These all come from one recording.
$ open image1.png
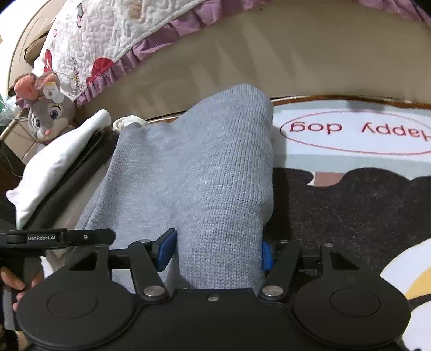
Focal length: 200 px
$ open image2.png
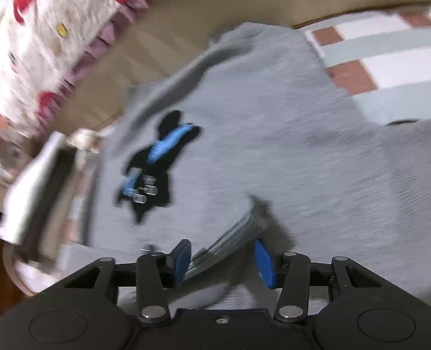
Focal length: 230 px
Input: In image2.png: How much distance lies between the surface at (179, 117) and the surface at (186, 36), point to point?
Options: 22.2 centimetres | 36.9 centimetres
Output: 22.2 centimetres
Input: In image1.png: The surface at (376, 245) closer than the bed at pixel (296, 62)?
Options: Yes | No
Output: Yes
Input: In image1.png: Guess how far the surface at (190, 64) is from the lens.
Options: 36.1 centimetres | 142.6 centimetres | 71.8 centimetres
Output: 36.1 centimetres
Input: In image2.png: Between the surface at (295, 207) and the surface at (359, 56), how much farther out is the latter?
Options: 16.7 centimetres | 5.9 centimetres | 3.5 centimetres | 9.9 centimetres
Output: 5.9 centimetres
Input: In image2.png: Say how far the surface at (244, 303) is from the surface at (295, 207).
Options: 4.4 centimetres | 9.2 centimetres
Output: 9.2 centimetres
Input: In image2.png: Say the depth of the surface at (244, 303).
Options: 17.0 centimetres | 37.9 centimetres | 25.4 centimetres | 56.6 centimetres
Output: 17.0 centimetres
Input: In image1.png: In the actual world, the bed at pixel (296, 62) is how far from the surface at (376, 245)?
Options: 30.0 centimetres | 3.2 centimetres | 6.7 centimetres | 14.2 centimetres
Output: 30.0 centimetres
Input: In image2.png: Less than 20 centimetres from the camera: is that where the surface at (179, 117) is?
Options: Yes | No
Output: No
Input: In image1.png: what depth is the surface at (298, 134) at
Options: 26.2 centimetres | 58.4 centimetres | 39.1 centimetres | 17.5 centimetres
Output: 26.2 centimetres
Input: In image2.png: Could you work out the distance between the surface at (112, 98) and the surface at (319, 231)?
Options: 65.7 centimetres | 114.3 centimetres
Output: 65.7 centimetres
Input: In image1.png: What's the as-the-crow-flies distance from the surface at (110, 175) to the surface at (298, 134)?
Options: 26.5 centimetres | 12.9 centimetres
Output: 26.5 centimetres
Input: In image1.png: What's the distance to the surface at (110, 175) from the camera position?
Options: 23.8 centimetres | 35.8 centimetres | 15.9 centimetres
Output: 23.8 centimetres
